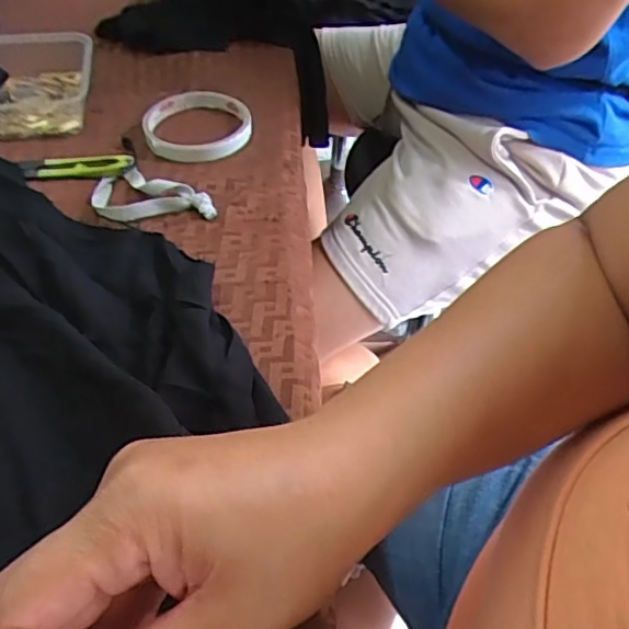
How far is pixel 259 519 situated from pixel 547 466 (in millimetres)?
167

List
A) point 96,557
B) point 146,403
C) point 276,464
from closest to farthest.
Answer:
point 96,557, point 276,464, point 146,403

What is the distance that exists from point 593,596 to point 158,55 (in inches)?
23.52

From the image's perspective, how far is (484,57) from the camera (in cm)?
64.6

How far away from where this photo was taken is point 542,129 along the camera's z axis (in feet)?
2.09

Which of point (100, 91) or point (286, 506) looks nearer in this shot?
point (286, 506)

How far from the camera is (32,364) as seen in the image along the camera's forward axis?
1.083ft

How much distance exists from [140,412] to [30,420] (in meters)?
0.07

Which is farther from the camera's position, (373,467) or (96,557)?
(373,467)

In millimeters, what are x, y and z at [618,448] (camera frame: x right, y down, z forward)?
(130, 57, 262)

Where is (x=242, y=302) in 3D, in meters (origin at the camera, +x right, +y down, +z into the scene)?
(-0.044, -0.007, 0.372)

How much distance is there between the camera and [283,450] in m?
0.19

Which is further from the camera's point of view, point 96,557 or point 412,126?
point 412,126

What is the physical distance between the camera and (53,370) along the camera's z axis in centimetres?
32.6

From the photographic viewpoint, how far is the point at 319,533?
0.576ft

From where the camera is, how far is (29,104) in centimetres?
51.5

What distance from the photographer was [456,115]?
27.08 inches

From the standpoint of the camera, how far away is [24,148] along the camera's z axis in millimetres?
477

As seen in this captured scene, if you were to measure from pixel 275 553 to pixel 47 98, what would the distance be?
0.49m

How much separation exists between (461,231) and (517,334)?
0.41m

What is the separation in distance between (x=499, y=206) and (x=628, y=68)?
0.580 ft

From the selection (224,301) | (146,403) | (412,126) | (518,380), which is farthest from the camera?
(412,126)

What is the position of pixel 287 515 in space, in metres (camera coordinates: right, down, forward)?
(-0.008, 0.056, 0.172)
